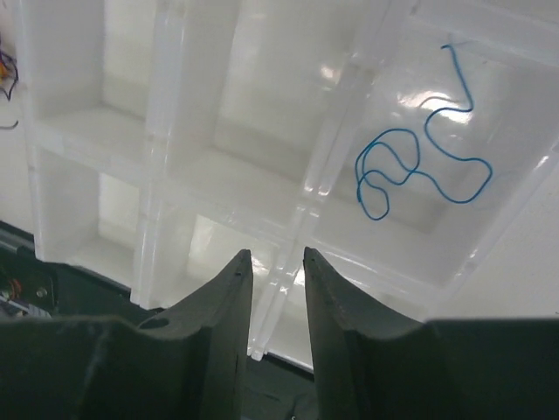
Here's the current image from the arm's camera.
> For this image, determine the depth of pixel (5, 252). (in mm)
Approximately 472 millimeters
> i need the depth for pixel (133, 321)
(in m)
Approximately 0.470 meters
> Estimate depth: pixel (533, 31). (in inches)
Approximately 8.0 inches
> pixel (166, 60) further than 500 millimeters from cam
No
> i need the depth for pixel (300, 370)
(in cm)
Approximately 43.0 centimeters
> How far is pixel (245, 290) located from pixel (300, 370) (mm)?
Approximately 364 millimeters
